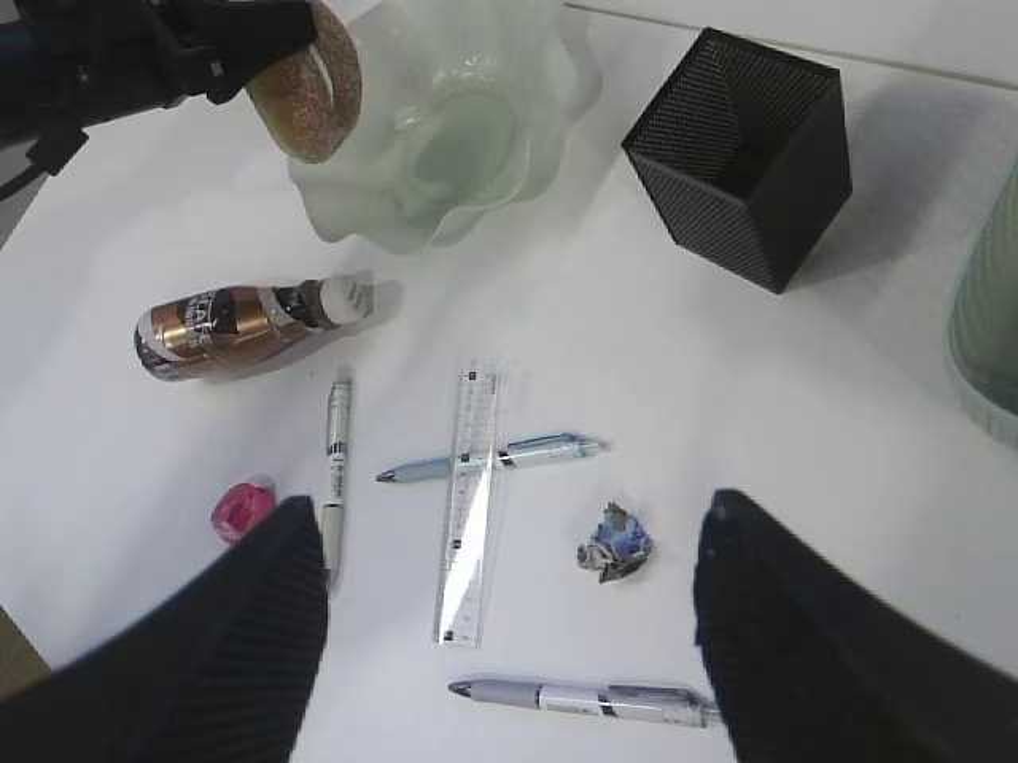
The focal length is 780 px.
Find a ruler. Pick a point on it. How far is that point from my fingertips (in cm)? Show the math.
Where the fingertips would meet: at (504, 514), depth ≈ 12.1 cm
Ruler: at (465, 539), depth ≈ 45.9 cm
Ahead = object depth - fingertip depth = 45.9 - 12.1 = 33.8 cm
Right of the fingertips ≈ -2.6 cm
Down from the fingertips ≈ 8.6 cm
Distance = sqrt(ahead^2 + right^2 + down^2) = sqrt(33.8^2 + (-2.6)^2 + 8.6^2) = 35.0 cm
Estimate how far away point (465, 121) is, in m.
0.575
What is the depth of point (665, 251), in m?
0.470
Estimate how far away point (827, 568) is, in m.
0.093
